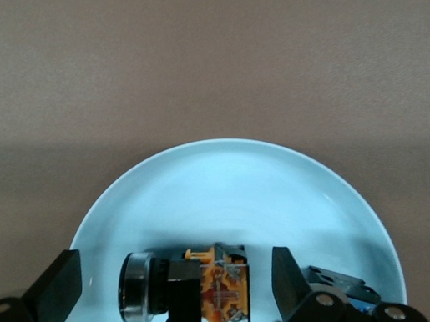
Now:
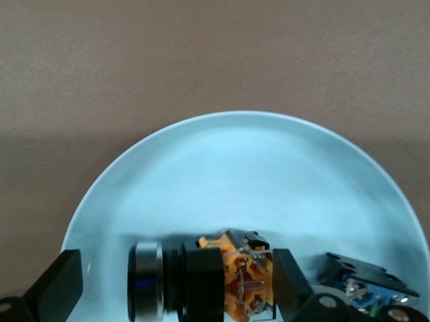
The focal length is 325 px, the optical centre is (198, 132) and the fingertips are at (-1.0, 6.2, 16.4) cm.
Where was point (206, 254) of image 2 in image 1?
[187, 265]
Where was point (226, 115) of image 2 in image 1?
[212, 142]
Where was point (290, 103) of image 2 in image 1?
[271, 128]
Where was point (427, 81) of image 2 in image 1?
[398, 105]
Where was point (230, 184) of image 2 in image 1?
[216, 203]
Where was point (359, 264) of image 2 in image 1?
[338, 277]
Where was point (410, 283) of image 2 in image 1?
[385, 294]
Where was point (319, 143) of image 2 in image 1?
[297, 166]
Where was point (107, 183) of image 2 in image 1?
[109, 200]
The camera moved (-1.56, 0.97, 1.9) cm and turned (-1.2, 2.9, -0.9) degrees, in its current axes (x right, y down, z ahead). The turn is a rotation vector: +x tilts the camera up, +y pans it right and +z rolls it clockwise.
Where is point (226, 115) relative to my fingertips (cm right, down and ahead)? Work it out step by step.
Match in image 1: (212, 142)
Lens distortion: small
With the camera's turn undone = (212, 142) rotated by (1.2, -2.9, 0.9) degrees = (195, 135)
Parallax in x = 195 − 226 = -31 px
Pixels from centre = 195 − 198 = -3 px
Depth = (focal length × move right − pixels from centre × move ahead) / parallax = (325 × (-1.56) − (-3) × 1.9) / (-31) = (-507 − (-5.7)) / (-31) = -501.3 / (-31) = 16.2 cm
Right of the camera = (x − centre x) × depth / focal length = (226 − 198) × 16.2 / 325 = 1.4 cm
Down from the camera = (y − centre y) × depth / focal length = (115 − 132) × 16.2 / 325 = -0.8 cm
Offset = (right, down, depth) − fingertips = (1.4, -0.8, 16.2) − (-1.0, 6.2, 16.4) = (2.4, -7.0, -0.2) cm
Is that point where the fingertips would close? no
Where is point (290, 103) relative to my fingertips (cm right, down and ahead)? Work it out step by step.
Match in image 1: (271, 128)
Lens distortion: small
With the camera's turn undone = (271, 128) rotated by (1.2, -2.9, 0.9) degrees = (254, 122)
Parallax in x = 254 − 290 = -36 px
Pixels from centre = 254 − 198 = 56 px
Depth = (focal length × move right − pixels from centre × move ahead) / parallax = (325 × (-1.56) − 56 × 1.9) / (-36) = (-507 − 106.4) / (-36) = -613.4 / (-36) = 17.0 cm
Right of the camera = (x − centre x) × depth / focal length = (290 − 198) × 17.0 / 325 = 4.8 cm
Down from the camera = (y − centre y) × depth / focal length = (103 − 132) × 17.0 / 325 = -1.5 cm
Offset = (right, down, depth) − fingertips = (4.8, -1.5, 17.0) − (-1.0, 6.2, 16.4) = (5.8, -7.7, 0.6) cm
Is that point where the fingertips would close? no
